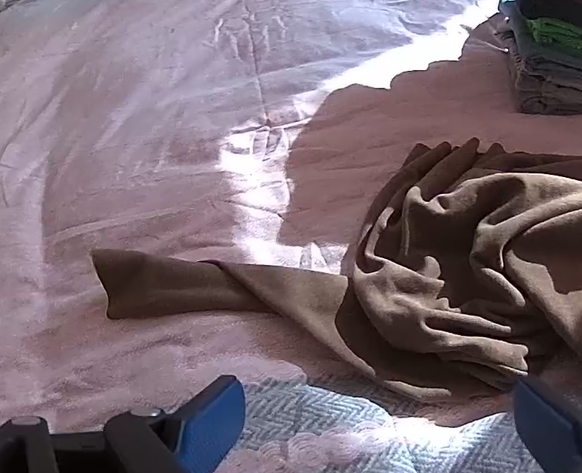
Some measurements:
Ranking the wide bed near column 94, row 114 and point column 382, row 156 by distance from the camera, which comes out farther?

the wide bed near column 94, row 114

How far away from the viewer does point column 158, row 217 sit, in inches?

24.0 inches

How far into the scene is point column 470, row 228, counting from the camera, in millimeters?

497 millimeters

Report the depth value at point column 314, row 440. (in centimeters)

41.1 centimeters

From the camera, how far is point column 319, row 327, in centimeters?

48.5 centimeters

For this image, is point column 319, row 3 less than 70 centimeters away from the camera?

no

